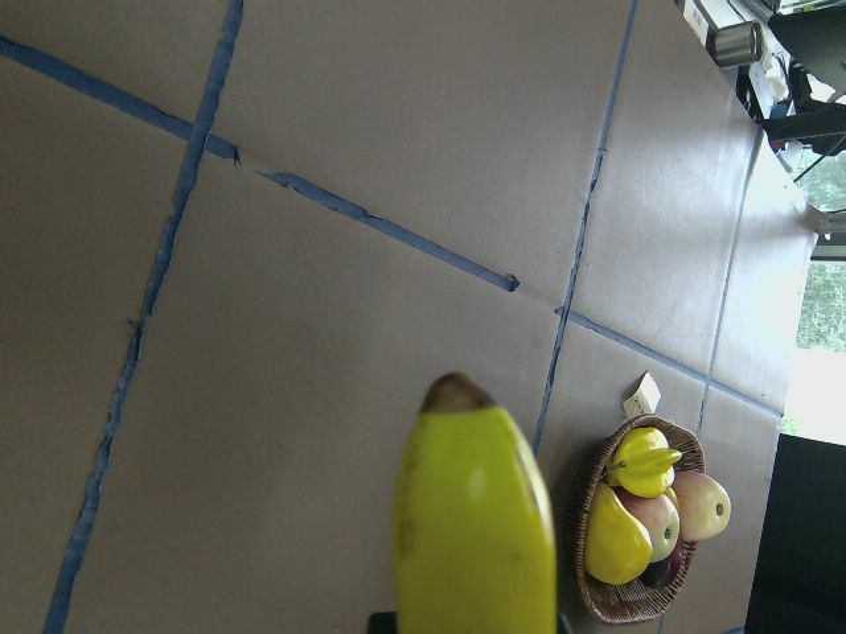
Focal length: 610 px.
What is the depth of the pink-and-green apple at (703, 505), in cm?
69.4
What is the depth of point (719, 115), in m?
0.842
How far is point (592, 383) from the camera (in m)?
0.667
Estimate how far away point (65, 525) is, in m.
0.312
